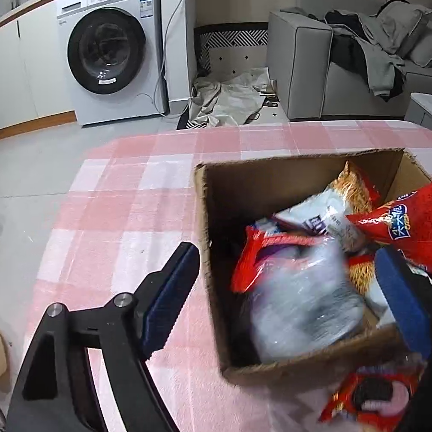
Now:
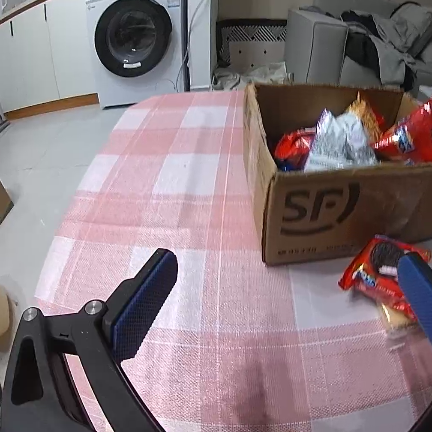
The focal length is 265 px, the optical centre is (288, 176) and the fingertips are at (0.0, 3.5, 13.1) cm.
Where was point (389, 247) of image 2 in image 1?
[375, 380]
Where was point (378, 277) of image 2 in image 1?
[360, 414]
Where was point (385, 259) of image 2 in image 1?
[369, 394]
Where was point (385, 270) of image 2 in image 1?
[368, 406]
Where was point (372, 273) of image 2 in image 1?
[353, 411]
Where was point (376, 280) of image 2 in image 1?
[358, 416]
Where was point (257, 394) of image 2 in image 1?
out of view
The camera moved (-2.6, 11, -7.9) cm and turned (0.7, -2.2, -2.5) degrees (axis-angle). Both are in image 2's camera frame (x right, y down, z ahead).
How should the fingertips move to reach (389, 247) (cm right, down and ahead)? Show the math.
Same point in image 1: (375, 380)
Lens distortion: too large to triangulate
Estimated depth ≈ 23.4 cm
Right of the camera ≈ 9.7 cm
Down from the camera ≈ 6.8 cm
From the fingertips = (right, down, depth) - fingertips = (9.7, 6.8, 23.4) - (0.0, 3.5, 13.1) = (9.7, 3.3, 10.3) cm
Between the fingers? no
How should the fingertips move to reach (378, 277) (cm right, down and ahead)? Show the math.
Same point in image 1: (360, 414)
Lens distortion: too large to triangulate
Estimated depth ≈ 21.7 cm
Right of the camera ≈ 8.1 cm
Down from the camera ≈ 9.2 cm
From the fingertips = (right, down, depth) - fingertips = (8.1, 9.2, 21.7) - (0.0, 3.5, 13.1) = (8.1, 5.7, 8.6) cm
Between the fingers? no
